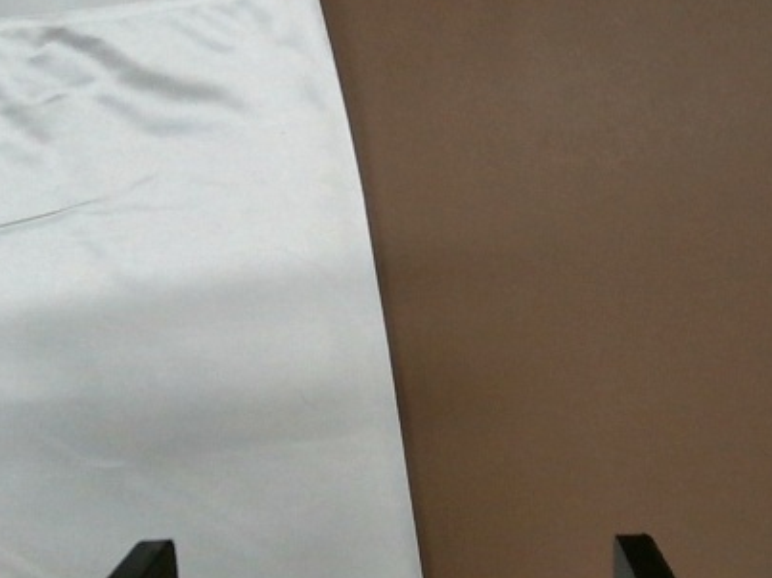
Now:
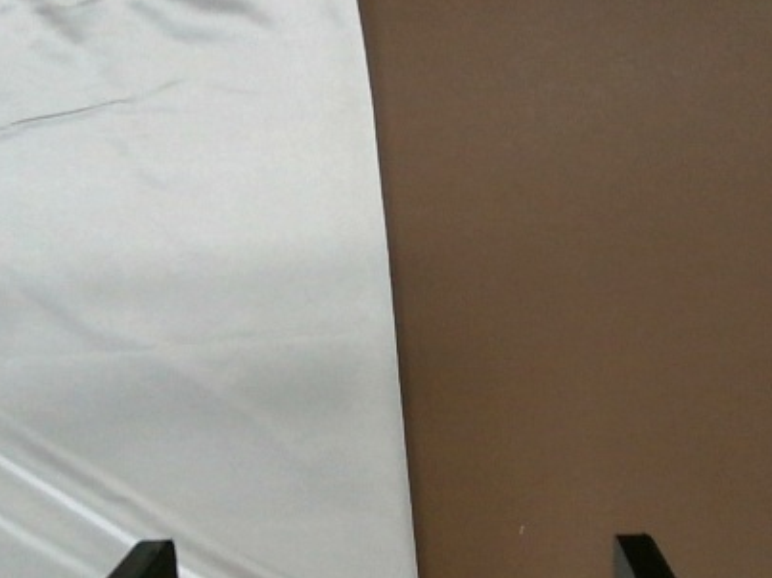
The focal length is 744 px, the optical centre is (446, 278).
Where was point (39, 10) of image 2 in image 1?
[3, 111]
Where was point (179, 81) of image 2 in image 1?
[153, 177]
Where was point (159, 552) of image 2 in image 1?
on the gripper
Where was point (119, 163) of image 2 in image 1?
[95, 267]
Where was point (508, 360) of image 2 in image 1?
[527, 458]
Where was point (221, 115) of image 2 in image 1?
[200, 211]
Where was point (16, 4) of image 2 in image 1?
out of view
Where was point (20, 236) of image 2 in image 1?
out of view
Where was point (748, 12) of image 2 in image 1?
[768, 64]
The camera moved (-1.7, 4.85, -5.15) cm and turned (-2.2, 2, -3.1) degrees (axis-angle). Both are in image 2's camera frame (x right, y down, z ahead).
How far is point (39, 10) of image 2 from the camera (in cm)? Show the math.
Match in image 1: (3, 111)
Lens distortion: small
Without the rotation = (3, 111) rotated by (2.2, -2, 3.1) degrees = (-27, 51)
Shift in x = -27 - 39 = -66 px
Pixels from centre = -27 - 446 = -473 px
Depth = (focal length * move right - pixels from centre * move ahead) / shift = (744 * (-1.7) - (-473) * (-5.15)) / (-66) = (-1264.8 - 2435.95) / (-66) = -3700.75 / (-66) = 56.1 cm
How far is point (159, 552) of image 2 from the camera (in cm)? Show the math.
Match in image 1: it moves with the camera, so can't triangulate
Estimated depth ≈ 14.0 cm
